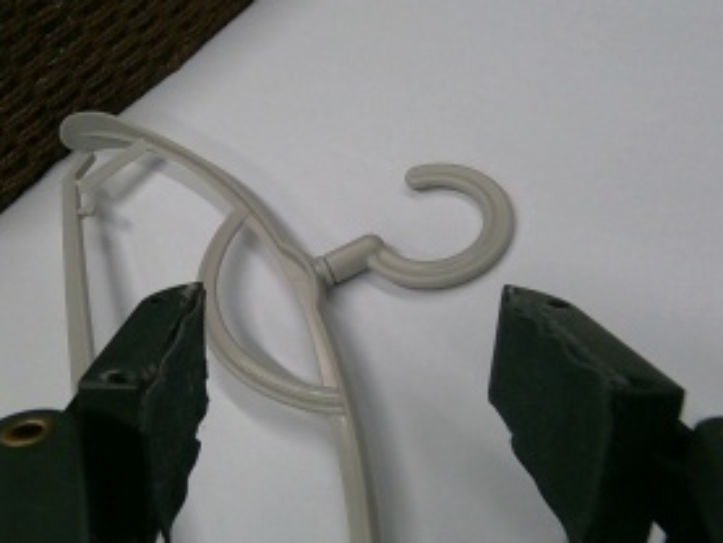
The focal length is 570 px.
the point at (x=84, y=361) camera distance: 250 mm.
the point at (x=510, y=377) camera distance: 99 mm.
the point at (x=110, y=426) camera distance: 65 mm.
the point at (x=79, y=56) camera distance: 343 mm.
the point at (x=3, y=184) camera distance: 341 mm.
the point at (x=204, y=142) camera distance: 332 mm.
